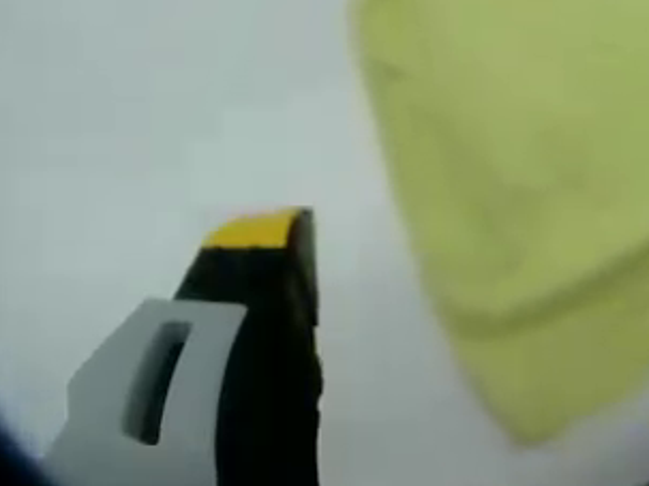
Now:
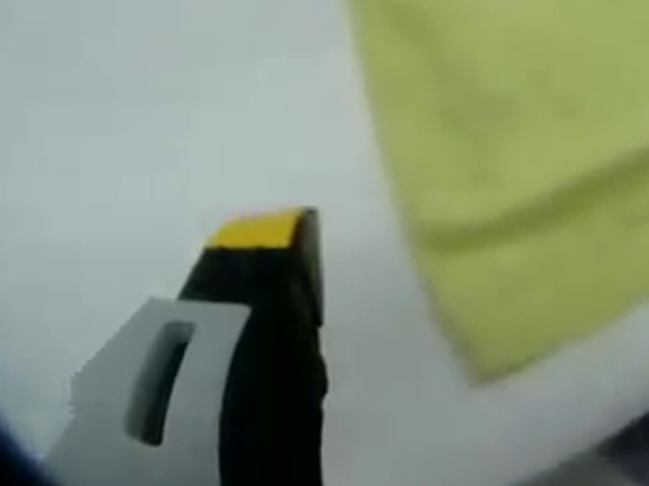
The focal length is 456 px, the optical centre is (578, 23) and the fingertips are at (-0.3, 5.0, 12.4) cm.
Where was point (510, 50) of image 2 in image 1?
[530, 139]
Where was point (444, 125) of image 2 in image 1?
[470, 217]
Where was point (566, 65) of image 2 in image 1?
[585, 149]
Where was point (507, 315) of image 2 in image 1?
[540, 389]
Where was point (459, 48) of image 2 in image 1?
[480, 141]
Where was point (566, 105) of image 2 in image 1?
[587, 191]
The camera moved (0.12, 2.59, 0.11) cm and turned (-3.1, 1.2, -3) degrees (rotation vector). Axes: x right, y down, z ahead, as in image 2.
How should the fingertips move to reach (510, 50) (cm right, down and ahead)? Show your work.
Match in image 1: (530, 139)
Lens distortion: small
With the camera's turn undone = (530, 139) rotated by (3.1, -1.2, 3) degrees = (516, 110)
Shift in y = 110 - 50 = 60 px
Pixels from centre = 110 - 23 = 87 px
Depth = (focal length * move down - pixels from centre * move ahead) / shift = (456 * 2.59 - 87 * 0.11) / 60 = (1181.04 - 9.57) / 60 = 1171.47 / 60 = 19.5 cm
Right of the camera = (x - centre x) * depth / focal length = (510 - 578) * 19.5 / 456 = -2.9 cm
Down from the camera = (y - centre y) * depth / focal length = (50 - 23) * 19.5 / 456 = 1.2 cm
From the fingertips = (right, down, depth) - fingertips = (-2.9, 1.2, 19.5) - (-0.3, 5.0, 12.4) = (-2.6, -3.8, 7.1) cm
Between the fingers? no
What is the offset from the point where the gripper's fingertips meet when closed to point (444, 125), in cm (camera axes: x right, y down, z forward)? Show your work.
Match in image 1: (470, 217)
Lens distortion: too large to triangulate
Depth ~ 16.1 cm
Right of the camera ~ -5.0 cm
Down from the camera ~ 3.8 cm
From the fingertips = (right, down, depth) - fingertips = (-5.0, 3.8, 16.1) - (-0.3, 5.0, 12.4) = (-4.7, -1.2, 3.7) cm
Between the fingers? no
